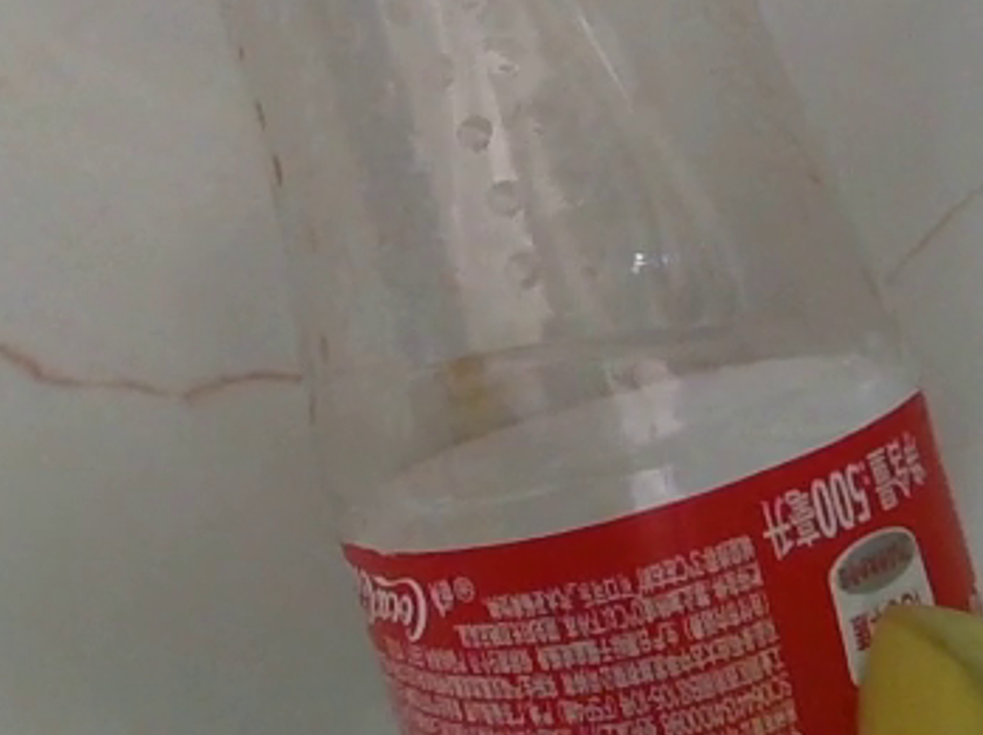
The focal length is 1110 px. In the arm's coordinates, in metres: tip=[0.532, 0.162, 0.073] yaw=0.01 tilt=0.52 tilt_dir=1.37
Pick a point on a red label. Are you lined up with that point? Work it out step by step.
Red label: at (654, 691)
Going straight down, the gripper lands at: (404, 654)
Error right in the image ~ 0.020 m
Error up in the image ~ -0.001 m
Image right, in the arm's axes = (cos(yaw), sin(yaw)) = (cos(0.01), sin(0.01)) = (1.000, 0.010)
Image up, in the arm's axes = (-sin(yaw), cos(yaw)) = (-0.010, 1.000)
Move = error right * image right + error up * image up = 0.020 * (1.000, 0.010) + (-0.001) * (-0.010, 1.000) = (0.020, -0.001) m
Target = tip + move = (0.532, 0.162) + (0.020, -0.001) = (0.552, 0.161) m
Distance to move = sqrt(0.020**2 + (-0.001)**2) = 0.02002 m
Lined up (within 0.02 m)? 0.02002 >= 0.02, so no
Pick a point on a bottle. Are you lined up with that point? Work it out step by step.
Bottle: at (539, 212)
Going straight down, the gripper lands at: (404, 654)
Error right in the image ~ 0.024 m
Error up in the image ~ 0.044 m
Image right, in the arm's axes = (cos(yaw), sin(yaw)) = (cos(0.01), sin(0.01)) = (1.000, 0.010)
Image up, in the arm's axes = (-sin(yaw), cos(yaw)) = (-0.010, 1.000)
Move = error right * image right + error up * image up = 0.024 * (1.000, 0.010) + 0.044 * (-0.010, 1.000) = (0.024, 0.044) m
Target = tip + move = (0.532, 0.162) + (0.024, 0.044) = (0.556, 0.206) m
Distance to move = sqrt(0.024**2 + 0.044**2) = 0.050 m
Lined up (within 0.02 m)? 0.050 >= 0.02, so no
